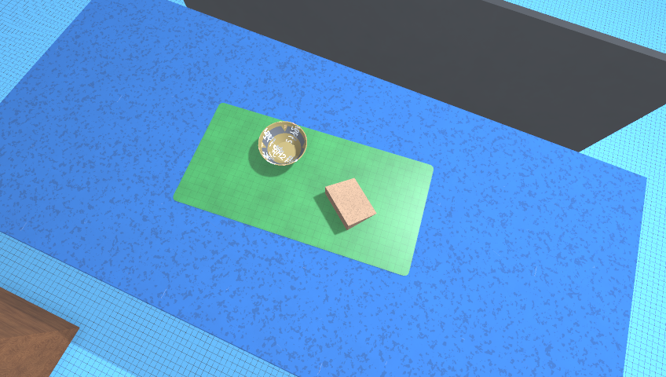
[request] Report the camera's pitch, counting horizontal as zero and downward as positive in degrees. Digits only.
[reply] 72
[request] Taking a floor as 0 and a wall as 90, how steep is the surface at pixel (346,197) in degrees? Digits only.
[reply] 32
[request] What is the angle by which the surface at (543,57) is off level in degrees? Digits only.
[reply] 90
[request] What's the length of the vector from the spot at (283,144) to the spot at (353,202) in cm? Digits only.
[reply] 19.9
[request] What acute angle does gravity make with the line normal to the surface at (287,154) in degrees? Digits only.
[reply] 0
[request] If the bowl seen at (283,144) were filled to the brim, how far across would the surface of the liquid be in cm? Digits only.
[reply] 9.5
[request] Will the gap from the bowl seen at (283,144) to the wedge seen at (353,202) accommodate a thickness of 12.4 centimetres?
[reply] no
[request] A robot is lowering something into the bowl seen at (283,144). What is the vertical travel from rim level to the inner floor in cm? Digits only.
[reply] 4.3
